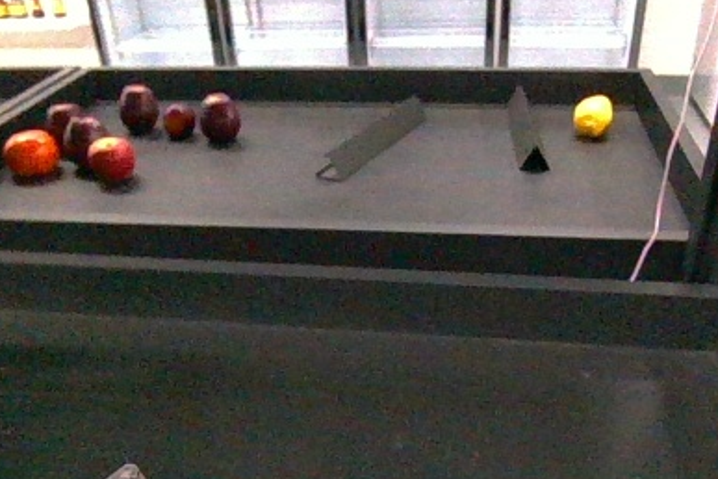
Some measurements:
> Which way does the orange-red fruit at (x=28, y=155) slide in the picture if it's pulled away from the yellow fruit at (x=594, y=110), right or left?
Left
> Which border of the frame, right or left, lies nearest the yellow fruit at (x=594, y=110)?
Right
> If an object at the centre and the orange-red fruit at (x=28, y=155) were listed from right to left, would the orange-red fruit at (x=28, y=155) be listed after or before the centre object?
After
